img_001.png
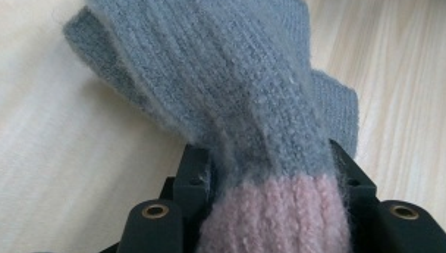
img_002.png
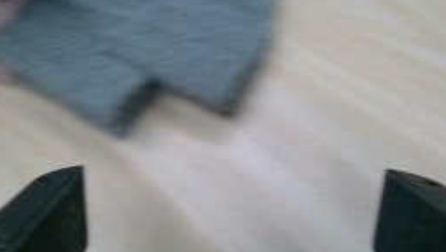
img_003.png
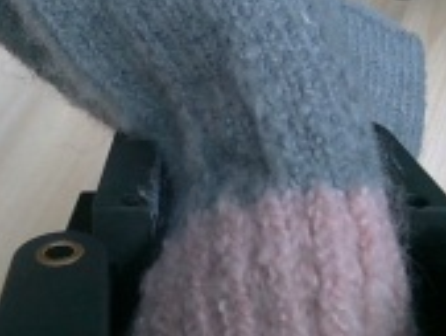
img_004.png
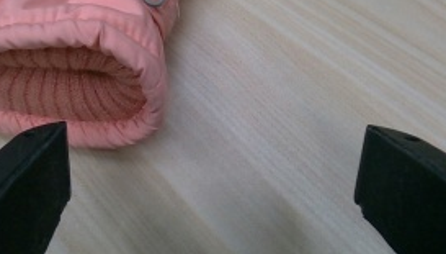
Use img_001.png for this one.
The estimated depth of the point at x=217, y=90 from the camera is 81 mm.
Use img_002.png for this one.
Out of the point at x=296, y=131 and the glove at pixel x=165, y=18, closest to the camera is the point at x=296, y=131.
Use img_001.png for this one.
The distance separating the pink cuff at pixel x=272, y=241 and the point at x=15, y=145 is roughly 101 mm.
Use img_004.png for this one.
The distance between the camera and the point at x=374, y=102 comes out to 153 mm.
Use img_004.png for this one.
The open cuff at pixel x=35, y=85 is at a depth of 121 mm.
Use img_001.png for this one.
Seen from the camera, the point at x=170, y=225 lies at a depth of 65 mm.
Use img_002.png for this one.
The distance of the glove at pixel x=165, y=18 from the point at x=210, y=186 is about 85 mm.
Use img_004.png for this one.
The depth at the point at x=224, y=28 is 159 mm.
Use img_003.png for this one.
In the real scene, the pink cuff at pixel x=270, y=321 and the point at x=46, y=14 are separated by 52 mm, point to point.
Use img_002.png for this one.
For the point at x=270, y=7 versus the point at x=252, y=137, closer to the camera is the point at x=252, y=137.
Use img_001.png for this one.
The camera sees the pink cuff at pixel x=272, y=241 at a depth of 64 mm.
